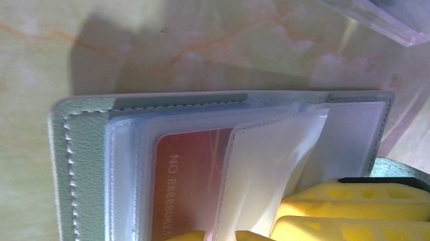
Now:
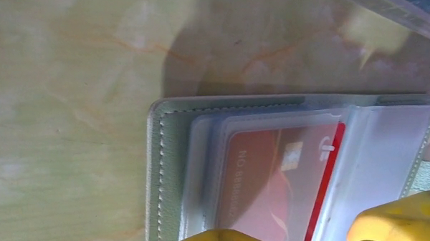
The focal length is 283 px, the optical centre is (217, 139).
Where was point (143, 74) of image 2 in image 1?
[40, 66]
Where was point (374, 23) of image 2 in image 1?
[321, 14]
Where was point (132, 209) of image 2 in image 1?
[43, 226]
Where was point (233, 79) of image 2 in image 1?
[161, 73]
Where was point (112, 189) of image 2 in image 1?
[14, 205]
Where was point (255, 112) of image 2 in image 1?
[186, 111]
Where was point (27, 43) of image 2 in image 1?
out of view
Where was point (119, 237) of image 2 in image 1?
out of view
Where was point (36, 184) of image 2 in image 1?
out of view
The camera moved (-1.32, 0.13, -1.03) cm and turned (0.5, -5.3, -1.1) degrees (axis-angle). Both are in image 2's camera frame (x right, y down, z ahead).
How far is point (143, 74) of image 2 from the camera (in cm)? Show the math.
Same point in image 1: (40, 66)
Lens distortion: small
With the camera's turn undone = (40, 66) rotated by (-0.5, 5.3, 1.1) degrees = (76, 69)
Parallax in x = 76 - 143 = -67 px
Pixels from centre = 76 - 217 = -141 px
Depth = (focal length * move right - pixels from centre * move ahead) / parallax = (283 * (-1.32) - (-141) * (-1.03)) / (-67) = (-373.56 - 145.23) / (-67) = -518.79 / (-67) = 7.7 cm
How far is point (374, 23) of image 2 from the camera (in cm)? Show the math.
Same point in image 1: (321, 14)
Lens distortion: small
With the camera's turn undone = (321, 14) rotated by (-0.5, 5.3, 1.1) degrees = (354, 14)
Parallax in x = 354 - 374 = -20 px
Pixels from centre = 354 - 217 = 137 px
Depth = (focal length * move right - pixels from centre * move ahead) / parallax = (283 * (-1.32) - 137 * (-1.03)) / (-20) = (-373.56 - (-141.11)) / (-20) = -232.45 / (-20) = 11.6 cm
